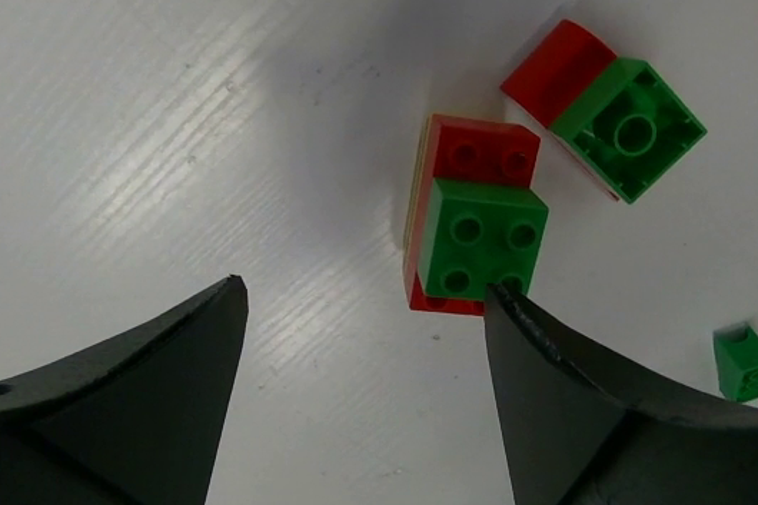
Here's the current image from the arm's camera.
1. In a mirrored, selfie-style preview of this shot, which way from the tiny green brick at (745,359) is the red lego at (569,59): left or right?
right
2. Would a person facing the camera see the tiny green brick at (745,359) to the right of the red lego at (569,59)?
no
